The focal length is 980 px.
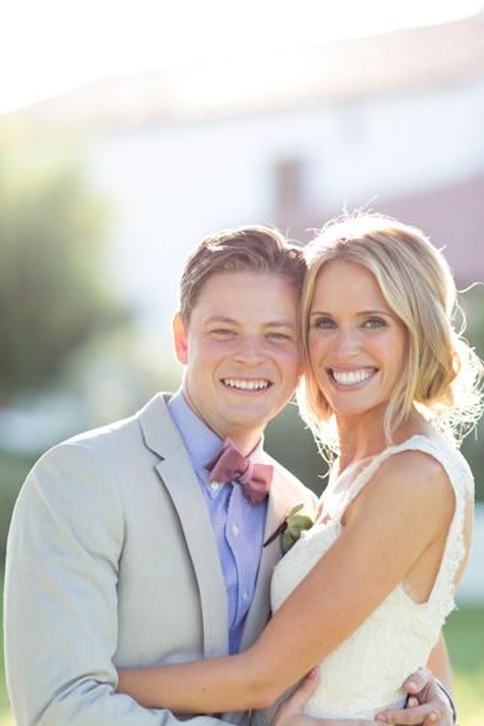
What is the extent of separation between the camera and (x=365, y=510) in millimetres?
2725

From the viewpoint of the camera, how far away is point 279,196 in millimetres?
25172

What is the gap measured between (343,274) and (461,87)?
75.2 feet

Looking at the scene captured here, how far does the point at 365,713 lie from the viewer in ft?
9.23

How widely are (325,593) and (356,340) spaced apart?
80 centimetres

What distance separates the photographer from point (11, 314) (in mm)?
14754

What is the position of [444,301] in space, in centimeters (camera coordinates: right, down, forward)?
(64, -19, 310)

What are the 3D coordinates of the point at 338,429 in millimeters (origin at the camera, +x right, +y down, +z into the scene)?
(336, 232, 3395)

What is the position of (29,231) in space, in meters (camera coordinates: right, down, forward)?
(-3.24, -2.01, 14.91)

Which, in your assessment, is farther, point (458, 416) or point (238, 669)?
point (458, 416)

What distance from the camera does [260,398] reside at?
9.74 ft

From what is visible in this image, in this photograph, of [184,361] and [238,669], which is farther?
[184,361]

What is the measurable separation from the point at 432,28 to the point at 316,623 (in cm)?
2630

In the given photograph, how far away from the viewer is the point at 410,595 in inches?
110

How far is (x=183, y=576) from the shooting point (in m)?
2.58

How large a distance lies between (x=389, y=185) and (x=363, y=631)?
75.1 ft

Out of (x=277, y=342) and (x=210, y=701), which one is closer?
(x=210, y=701)

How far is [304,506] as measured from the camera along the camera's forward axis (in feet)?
10.5

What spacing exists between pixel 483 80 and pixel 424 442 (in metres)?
23.6

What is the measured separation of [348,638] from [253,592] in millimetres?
304

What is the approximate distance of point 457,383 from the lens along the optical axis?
319 centimetres
